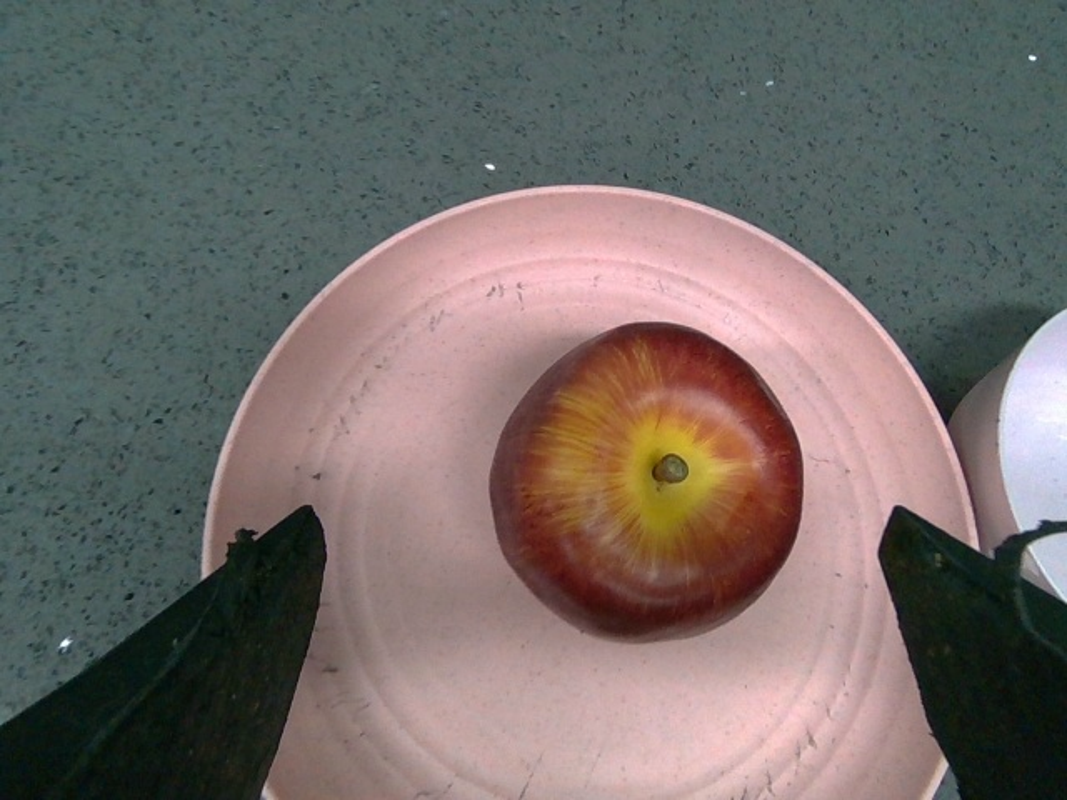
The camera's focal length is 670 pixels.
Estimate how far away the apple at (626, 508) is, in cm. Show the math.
Actual size ≈ 7.5 cm
Edge pixels: (539, 596), (759, 376)
Apparent size = √((759 - 539)² + (596 - 376)²) = 311 px
Distance = focal length × actual size / apparent size = 670 × 7.5 / 311 = 16.2 cm
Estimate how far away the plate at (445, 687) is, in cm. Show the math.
Actual size ≈ 22.4 cm
Edge pixels: (210, 493), (966, 493)
Apparent size = 966 - 210 = 756 px
Distance = focal length × actual size / apparent size = 670 × 22.4 / 756 = 19.9 cm
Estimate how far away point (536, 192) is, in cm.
22.2
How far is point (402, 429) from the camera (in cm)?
21.7
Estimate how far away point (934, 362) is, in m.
0.251
